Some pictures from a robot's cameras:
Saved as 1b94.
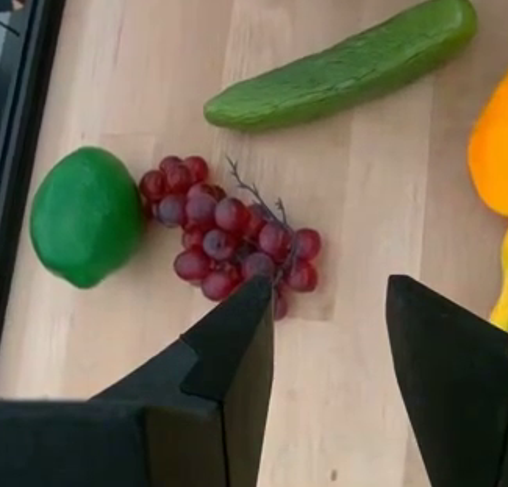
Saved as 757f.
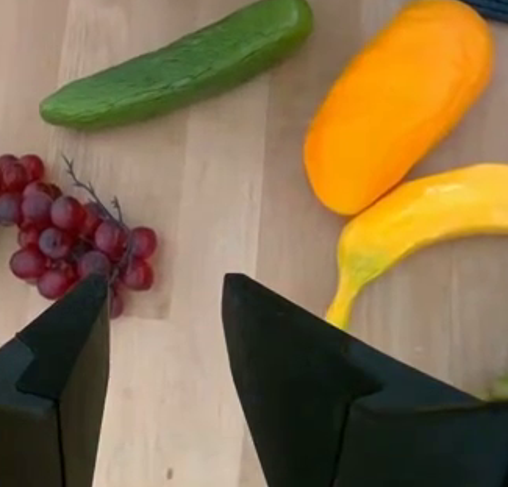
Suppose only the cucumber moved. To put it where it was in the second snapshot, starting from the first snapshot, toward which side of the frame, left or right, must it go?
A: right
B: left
B
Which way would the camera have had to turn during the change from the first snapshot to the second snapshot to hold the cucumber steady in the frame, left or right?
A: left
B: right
A
